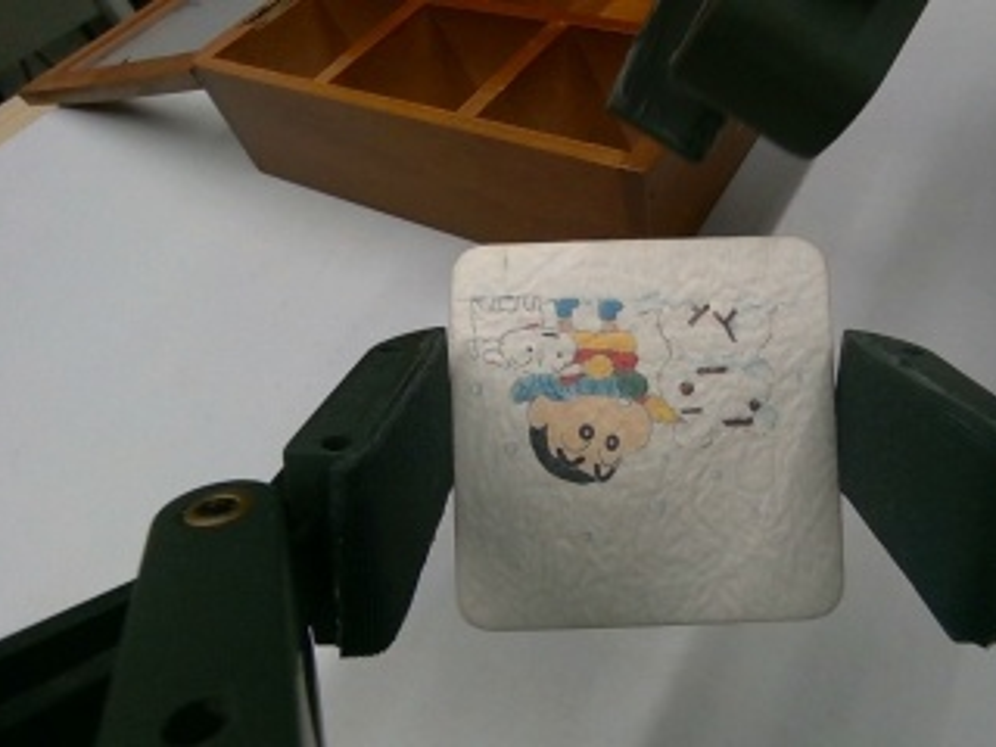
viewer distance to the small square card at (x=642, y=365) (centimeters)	9.1
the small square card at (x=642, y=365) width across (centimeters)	5.0
